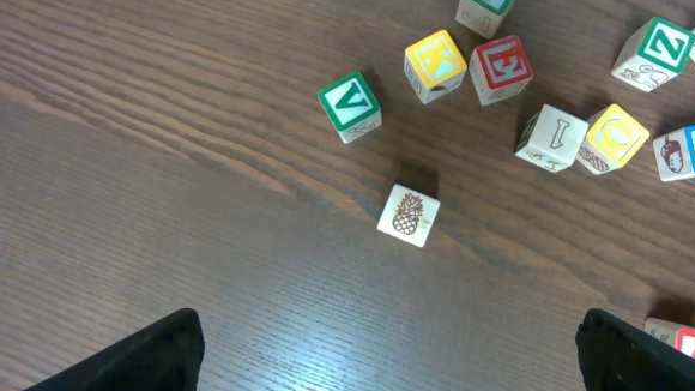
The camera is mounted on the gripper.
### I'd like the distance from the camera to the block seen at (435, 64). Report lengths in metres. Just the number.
0.242

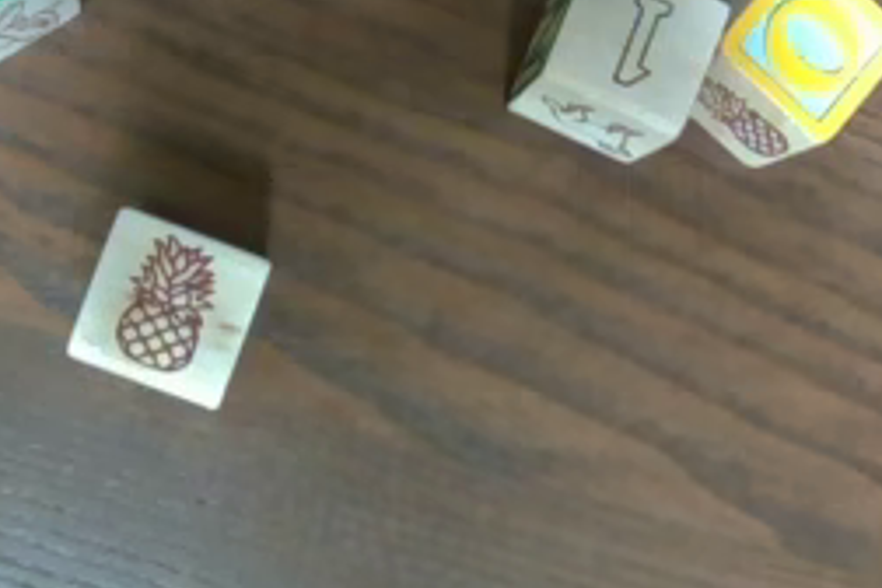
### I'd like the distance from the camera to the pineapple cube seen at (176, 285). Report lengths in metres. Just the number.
0.210

